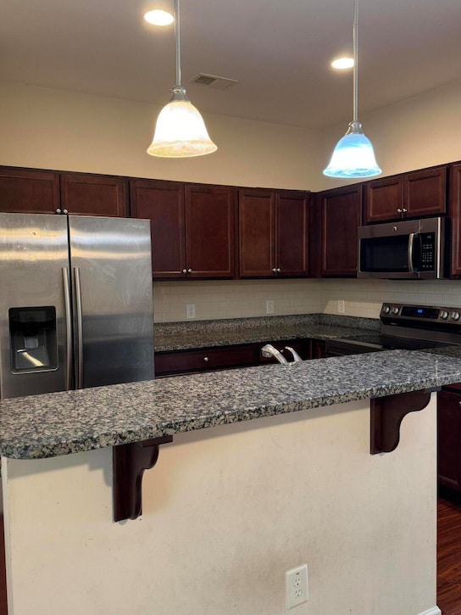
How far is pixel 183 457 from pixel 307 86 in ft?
9.88

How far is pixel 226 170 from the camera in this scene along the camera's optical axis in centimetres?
439

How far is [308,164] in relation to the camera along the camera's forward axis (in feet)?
15.8

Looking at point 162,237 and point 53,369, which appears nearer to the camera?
point 53,369

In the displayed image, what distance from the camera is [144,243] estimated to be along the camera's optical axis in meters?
3.12

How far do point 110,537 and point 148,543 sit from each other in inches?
4.7

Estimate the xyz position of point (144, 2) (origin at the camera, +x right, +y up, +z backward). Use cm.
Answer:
(-41, 145, -243)

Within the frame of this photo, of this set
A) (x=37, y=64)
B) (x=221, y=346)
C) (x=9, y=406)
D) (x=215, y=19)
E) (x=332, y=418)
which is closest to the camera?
(x=9, y=406)

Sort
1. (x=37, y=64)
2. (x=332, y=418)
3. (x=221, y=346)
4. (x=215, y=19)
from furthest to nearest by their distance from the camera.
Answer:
(x=221, y=346)
(x=37, y=64)
(x=215, y=19)
(x=332, y=418)

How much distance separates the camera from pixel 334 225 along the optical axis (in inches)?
170

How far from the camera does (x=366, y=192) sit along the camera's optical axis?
3.98 metres

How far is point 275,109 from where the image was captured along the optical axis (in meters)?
4.17

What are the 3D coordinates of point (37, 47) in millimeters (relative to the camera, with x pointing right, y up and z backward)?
(-1107, 1493, -2931)

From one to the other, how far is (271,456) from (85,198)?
2513 millimetres

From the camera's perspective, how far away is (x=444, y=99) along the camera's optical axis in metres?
3.67

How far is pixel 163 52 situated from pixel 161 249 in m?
1.34

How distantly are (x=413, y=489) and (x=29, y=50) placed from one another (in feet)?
10.0

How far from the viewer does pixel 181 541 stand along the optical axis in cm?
148

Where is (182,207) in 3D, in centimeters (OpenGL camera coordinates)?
(-36, 76, -388)

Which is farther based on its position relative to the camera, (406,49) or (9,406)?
(406,49)

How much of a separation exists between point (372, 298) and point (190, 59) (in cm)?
241

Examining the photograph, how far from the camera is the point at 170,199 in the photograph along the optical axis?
12.6ft
